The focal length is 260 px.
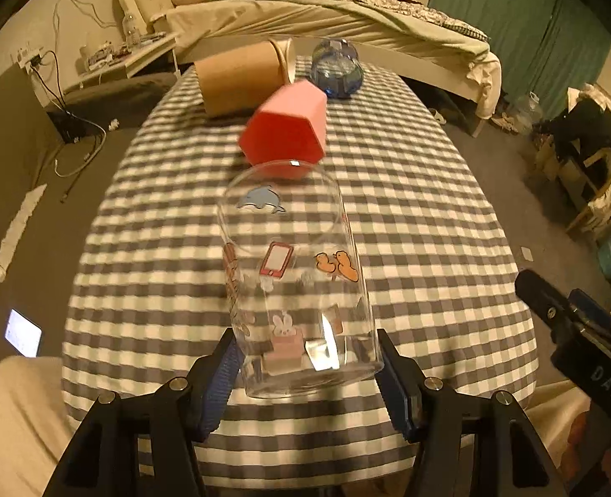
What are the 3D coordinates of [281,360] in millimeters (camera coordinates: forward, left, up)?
(86, 8, -40)

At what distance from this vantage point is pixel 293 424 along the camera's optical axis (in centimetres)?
12.0

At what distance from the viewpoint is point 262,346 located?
0.292 feet

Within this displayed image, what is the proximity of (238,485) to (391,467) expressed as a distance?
0.299 feet

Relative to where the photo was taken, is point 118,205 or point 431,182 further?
point 431,182

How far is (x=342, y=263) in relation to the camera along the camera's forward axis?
10.0 centimetres

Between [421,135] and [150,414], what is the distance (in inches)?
13.73

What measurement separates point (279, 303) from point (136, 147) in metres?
0.259

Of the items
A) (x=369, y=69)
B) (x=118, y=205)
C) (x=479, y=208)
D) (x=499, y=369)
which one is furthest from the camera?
(x=369, y=69)

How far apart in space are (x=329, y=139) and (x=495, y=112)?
258.2cm

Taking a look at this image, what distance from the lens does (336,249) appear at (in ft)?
0.336

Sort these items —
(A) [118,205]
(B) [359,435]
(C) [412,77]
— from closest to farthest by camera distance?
(B) [359,435] < (A) [118,205] < (C) [412,77]

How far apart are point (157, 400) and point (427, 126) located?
37.8 centimetres

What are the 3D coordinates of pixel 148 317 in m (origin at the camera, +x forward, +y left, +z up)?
(0.142, 0.102, -0.043)

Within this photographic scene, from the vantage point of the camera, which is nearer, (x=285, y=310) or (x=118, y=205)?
(x=285, y=310)

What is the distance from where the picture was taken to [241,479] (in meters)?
0.098

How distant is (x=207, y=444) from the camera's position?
107 mm

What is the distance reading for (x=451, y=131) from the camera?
1316 mm

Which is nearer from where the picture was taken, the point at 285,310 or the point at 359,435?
the point at 285,310

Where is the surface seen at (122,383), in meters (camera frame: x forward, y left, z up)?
(0.117, 0.117, -0.083)

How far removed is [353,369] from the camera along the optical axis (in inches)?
3.31

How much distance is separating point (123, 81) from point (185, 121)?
0.612 m

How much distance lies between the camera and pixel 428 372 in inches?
5.47
